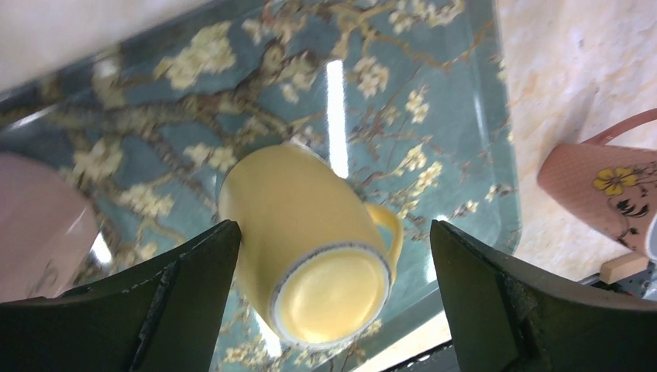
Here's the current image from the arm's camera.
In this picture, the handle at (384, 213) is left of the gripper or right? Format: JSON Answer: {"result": "right"}
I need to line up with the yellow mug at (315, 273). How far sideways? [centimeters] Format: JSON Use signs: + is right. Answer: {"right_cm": -0.7}
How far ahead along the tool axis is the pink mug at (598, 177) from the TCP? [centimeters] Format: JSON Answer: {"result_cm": 9.8}
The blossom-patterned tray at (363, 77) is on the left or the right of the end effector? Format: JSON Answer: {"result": "right"}
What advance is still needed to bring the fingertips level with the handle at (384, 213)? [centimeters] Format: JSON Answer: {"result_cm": 6.4}
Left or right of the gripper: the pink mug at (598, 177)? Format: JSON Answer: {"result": "right"}
